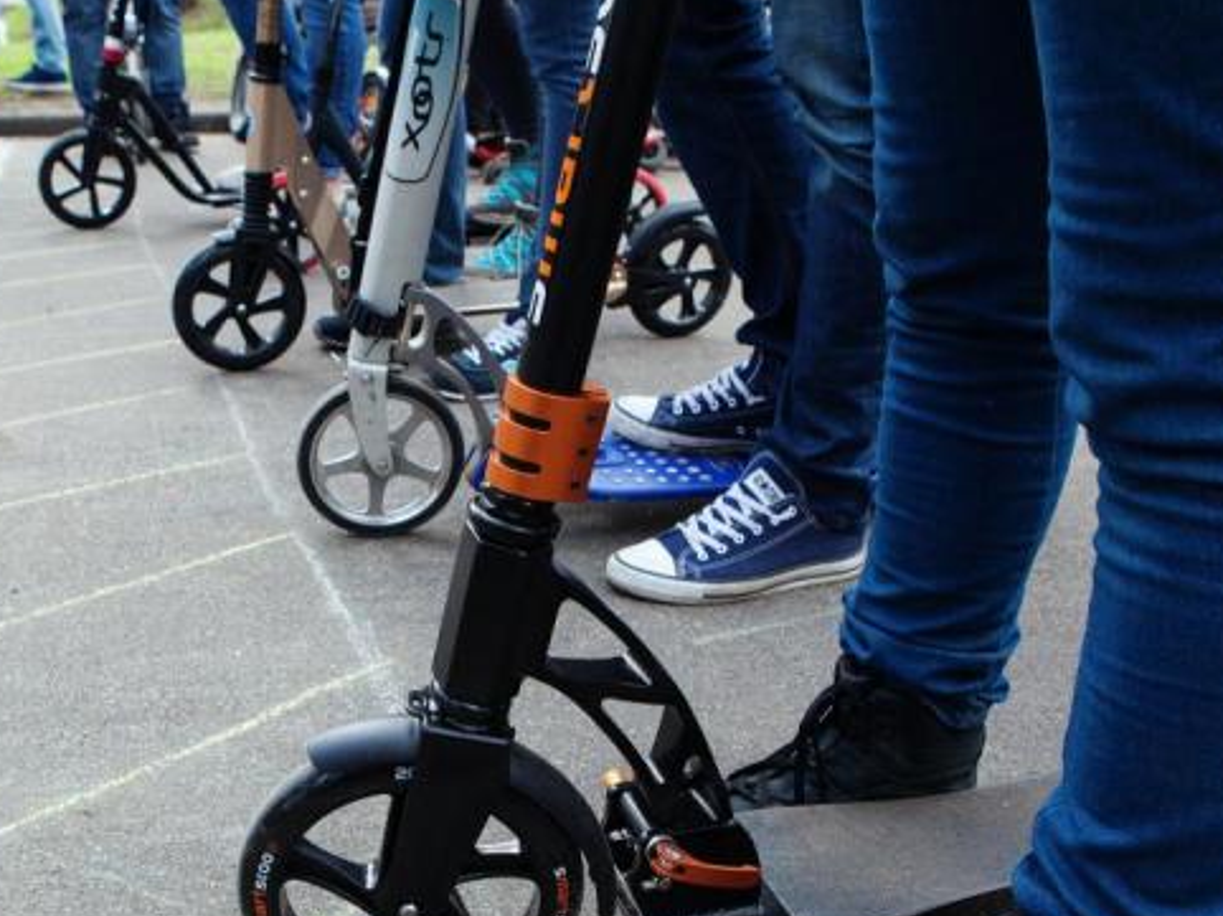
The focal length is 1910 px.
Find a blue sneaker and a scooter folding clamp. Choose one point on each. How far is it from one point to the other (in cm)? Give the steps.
Blue sneaker: pixel (739, 546), depth ~ 174.7 cm
Scooter folding clamp: pixel (546, 442), depth ~ 101.8 cm
Difference across the image ~ 22.4 cm
Depth difference = 174.7 - 101.8 = 72.9 cm
Straight-line distance = sqrt(difference across the image**2 + depth difference**2) = sqrt(22.4**2 + 72.9**2) = 76.3 cm
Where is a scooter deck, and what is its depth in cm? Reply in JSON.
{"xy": [863, 869], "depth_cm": 120.9}
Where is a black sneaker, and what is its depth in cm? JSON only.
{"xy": [861, 749], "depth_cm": 127.7}
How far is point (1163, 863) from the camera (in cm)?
92.8
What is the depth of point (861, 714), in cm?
127.3
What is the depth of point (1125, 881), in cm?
93.9
